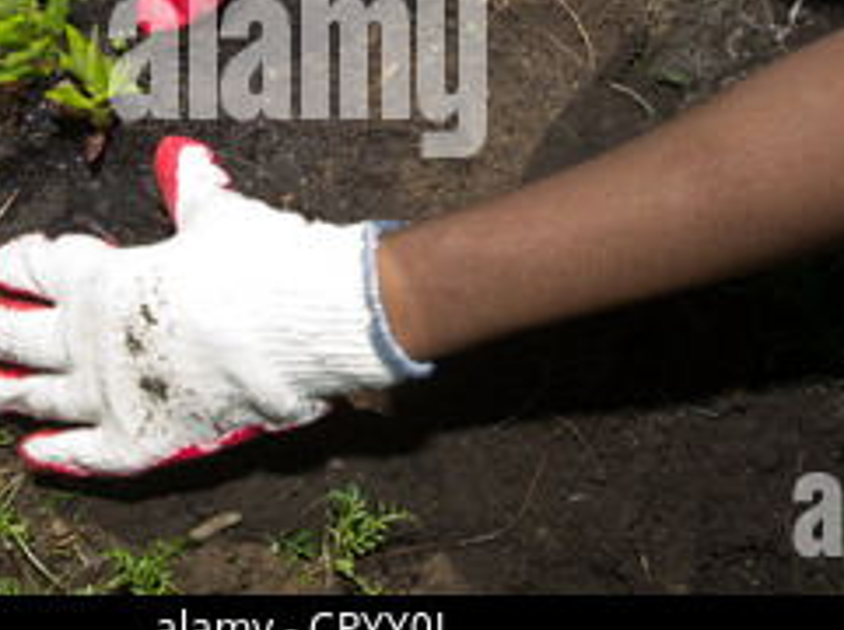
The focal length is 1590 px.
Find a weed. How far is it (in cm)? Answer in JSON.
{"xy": [344, 537], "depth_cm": 78.5}
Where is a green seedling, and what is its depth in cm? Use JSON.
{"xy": [33, 19], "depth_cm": 80.2}
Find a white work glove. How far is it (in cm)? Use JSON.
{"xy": [180, 330], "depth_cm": 75.0}
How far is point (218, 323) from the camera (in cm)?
73.9
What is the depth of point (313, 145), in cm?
85.2
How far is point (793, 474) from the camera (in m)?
0.797
